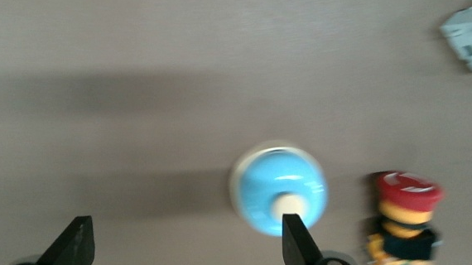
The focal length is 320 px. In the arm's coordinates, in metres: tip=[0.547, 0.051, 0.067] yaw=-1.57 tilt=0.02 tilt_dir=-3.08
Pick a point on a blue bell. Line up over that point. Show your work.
Blue bell: at (280, 190)
Spot straight below the gripper: (193, 172)
Gap right in the image ≈ 0.057 m
Gap up in the image ≈ -0.001 m
Image right, in the arm's axes = (cos(yaw), sin(yaw)) = (cos(-1.57), sin(-1.57)) = (0.001, -1.000)
Image up, in the arm's axes = (-sin(yaw), cos(yaw)) = (1.000, 0.001)
Move = gap right × image right + gap up × image up = 0.057 × (0.001, -1.000) + (-0.001) × (1.000, 0.001) = (-0.001, -0.057) m
Goal = tip + move = (0.547, 0.051) + (-0.001, -0.057) = (0.546, -0.006) m
Distance to move = √((-0.001)² + (-0.057)²) = 0.057 m
Lined up before moving (within 0.02 m)? 0.057 ≥ 0.02, so no
